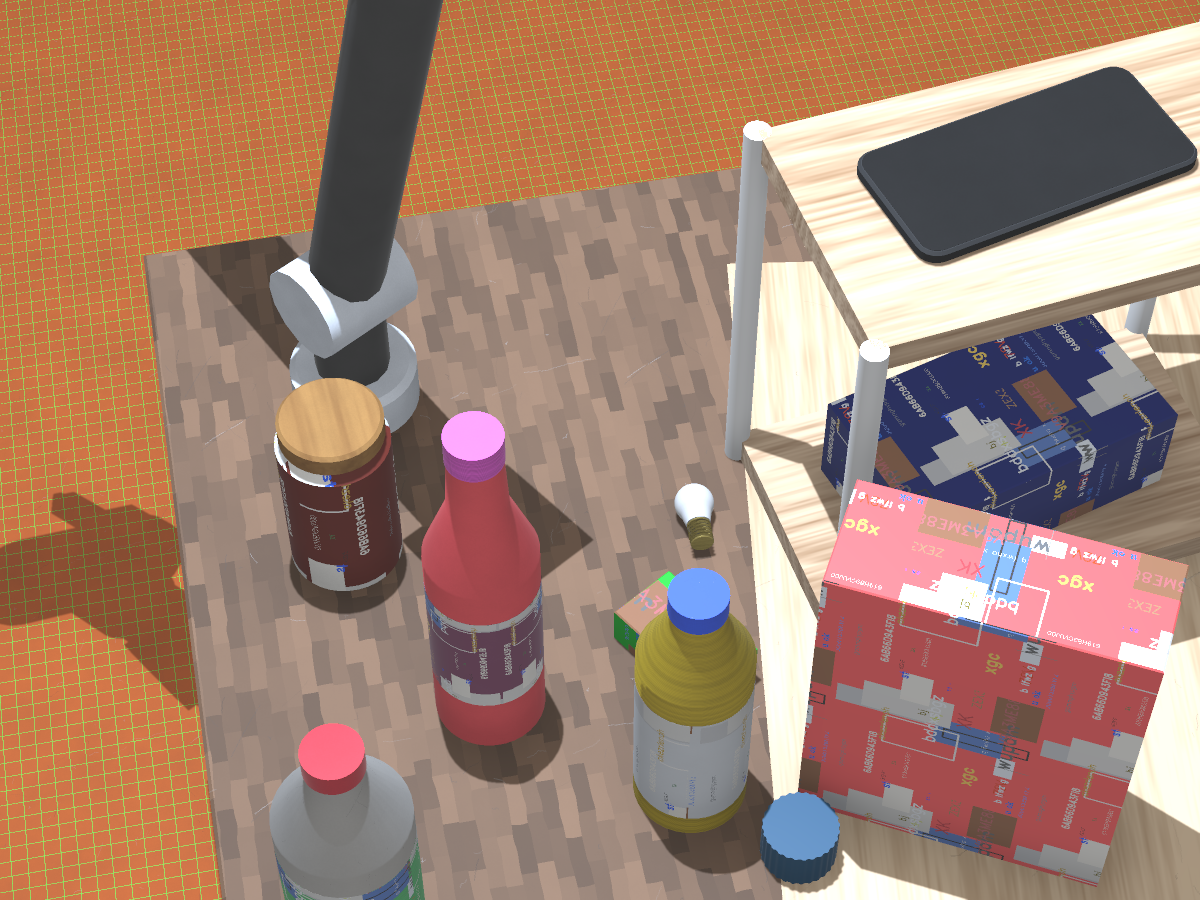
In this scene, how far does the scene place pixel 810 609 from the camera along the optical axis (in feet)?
4.67

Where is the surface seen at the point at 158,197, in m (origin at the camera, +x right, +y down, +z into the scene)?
(-0.444, -0.254, 2.557)

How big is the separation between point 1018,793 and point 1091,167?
314 millimetres

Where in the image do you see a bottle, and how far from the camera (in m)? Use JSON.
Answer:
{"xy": [344, 824], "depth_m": 1.165}

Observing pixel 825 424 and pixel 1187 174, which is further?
pixel 825 424

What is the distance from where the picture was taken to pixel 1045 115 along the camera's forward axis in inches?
50.40

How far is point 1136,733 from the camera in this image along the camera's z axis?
3.931 feet

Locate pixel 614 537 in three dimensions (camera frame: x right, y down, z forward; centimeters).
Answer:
(0.8, 5.0, 145.5)

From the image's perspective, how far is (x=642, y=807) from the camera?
52.86 inches

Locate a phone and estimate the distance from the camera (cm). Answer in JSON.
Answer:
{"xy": [1025, 164], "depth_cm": 125.9}

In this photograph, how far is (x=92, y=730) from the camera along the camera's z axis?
7.123 ft

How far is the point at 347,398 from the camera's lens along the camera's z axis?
4.464 ft

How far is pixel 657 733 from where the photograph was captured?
50.03 inches

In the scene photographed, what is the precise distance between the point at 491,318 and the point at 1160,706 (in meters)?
0.47

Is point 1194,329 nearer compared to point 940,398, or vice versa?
point 940,398

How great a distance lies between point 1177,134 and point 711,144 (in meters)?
1.35

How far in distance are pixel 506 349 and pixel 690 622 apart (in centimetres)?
37.5

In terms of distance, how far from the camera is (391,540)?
1.42 m
